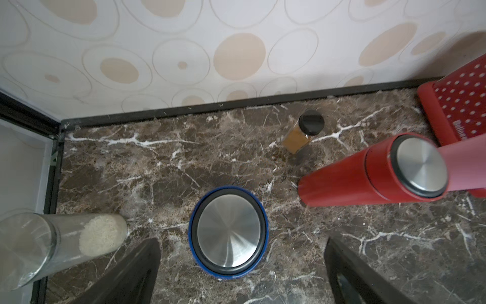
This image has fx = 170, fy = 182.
Side to side, the width of the blue thermos is about 6.3 centimeters.
In camera coordinates, the blue thermos has a depth of 13.1 centimeters.
Seen from the camera, the small black-capped spice jar lies at a depth of 30.7 centimeters.
